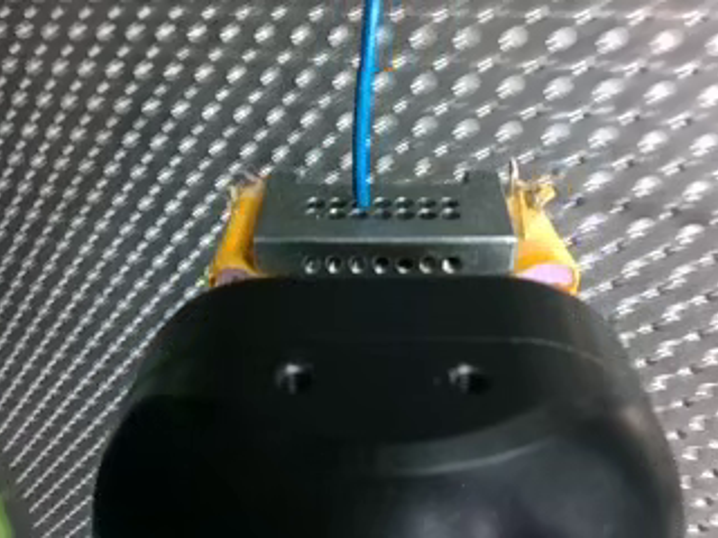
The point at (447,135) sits 31.8 cm from the camera.
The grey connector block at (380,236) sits 11.9 cm from the camera.
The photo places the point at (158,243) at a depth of 42.5 cm.
